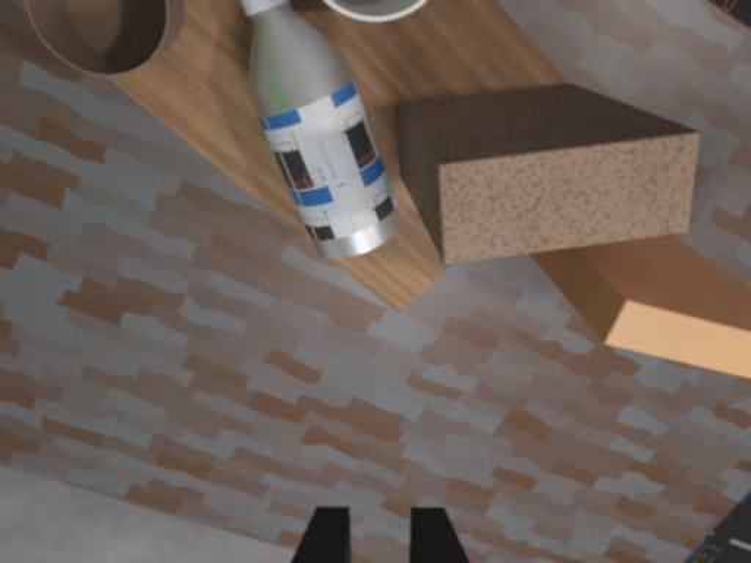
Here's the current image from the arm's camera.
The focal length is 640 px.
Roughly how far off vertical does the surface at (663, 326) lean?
90°
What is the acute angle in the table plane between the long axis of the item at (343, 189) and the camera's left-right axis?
70°
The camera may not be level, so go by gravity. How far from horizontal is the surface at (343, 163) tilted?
17°
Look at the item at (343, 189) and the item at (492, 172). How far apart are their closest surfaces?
1.0 centimetres
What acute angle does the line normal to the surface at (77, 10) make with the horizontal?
89°
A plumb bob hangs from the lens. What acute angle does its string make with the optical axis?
26°
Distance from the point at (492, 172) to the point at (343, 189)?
12.9 centimetres
